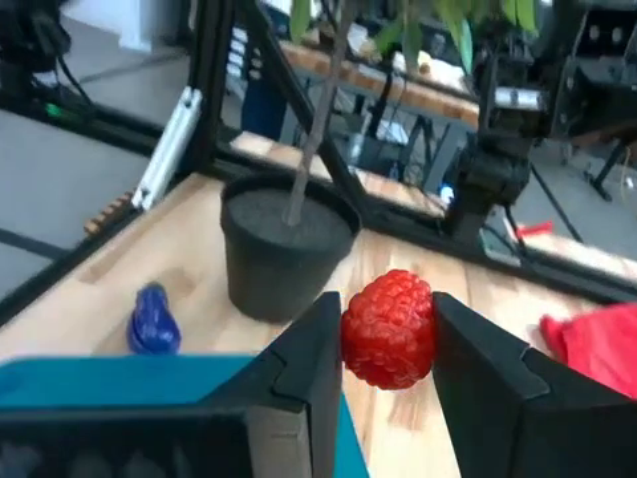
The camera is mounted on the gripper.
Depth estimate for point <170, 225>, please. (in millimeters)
469 millimeters
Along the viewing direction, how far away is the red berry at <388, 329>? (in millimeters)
92 millimeters
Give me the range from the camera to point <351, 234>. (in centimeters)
37.3 centimeters
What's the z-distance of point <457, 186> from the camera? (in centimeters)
52.5 centimeters
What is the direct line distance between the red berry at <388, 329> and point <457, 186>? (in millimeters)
468 millimeters
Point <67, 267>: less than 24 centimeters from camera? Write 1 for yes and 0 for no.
0
